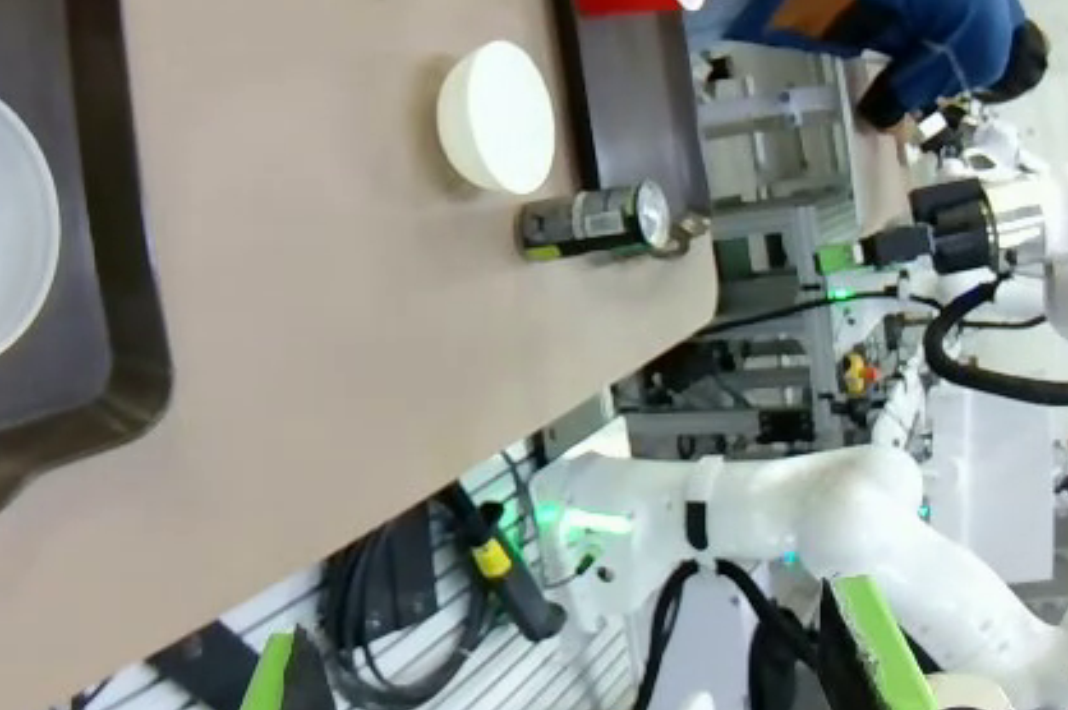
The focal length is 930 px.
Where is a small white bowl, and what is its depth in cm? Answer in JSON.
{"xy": [496, 126], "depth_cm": 65.0}
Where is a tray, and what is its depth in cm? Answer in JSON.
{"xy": [8, 1], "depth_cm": 37.8}
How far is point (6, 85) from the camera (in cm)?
37.8
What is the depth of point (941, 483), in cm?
243.0
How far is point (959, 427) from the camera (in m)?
2.51
